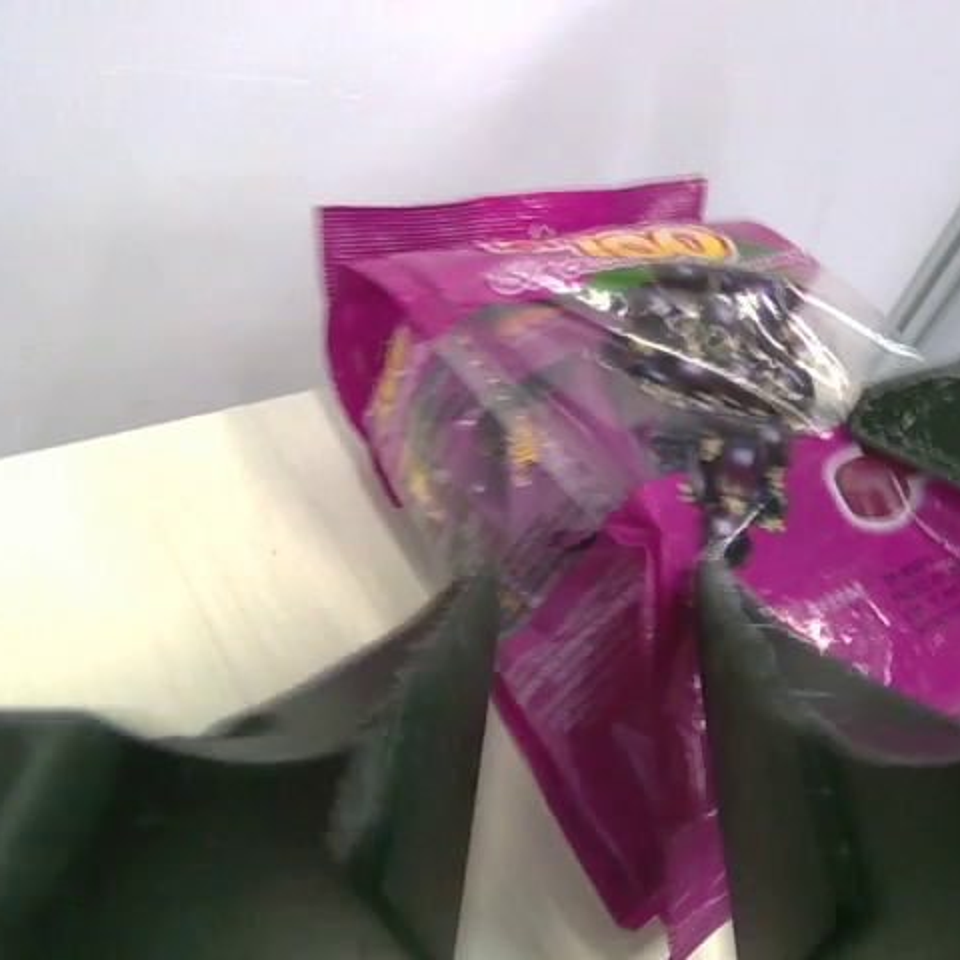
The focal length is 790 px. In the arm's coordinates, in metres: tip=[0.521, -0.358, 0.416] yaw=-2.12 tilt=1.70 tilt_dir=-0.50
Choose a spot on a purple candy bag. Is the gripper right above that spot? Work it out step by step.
Purple candy bag: at (607, 405)
Spot straight below the gripper: (583, 569)
Offset right in the image ~ -0.002 m
Offset up in the image ~ 0.024 m
Image right, in the arm's axes = (cos(yaw), sin(yaw)) = (cos(-2.12), sin(-2.12)) = (-0.522, -0.853)
Image up, in the arm's axes = (-sin(yaw), cos(yaw)) = (0.853, -0.522)
Move = offset right * image right + offset up * image up = -0.002 * (-0.522, -0.853) + 0.024 * (0.853, -0.522) = (0.022, -0.011) m
Target = tip + move = (0.521, -0.358) + (0.022, -0.011) = (0.543, -0.369) m
Distance to move = sqrt(0.022**2 + (-0.011)**2) = 0.025 m
Lined up (within 0.02 m)? 0.025 >= 0.02, so no
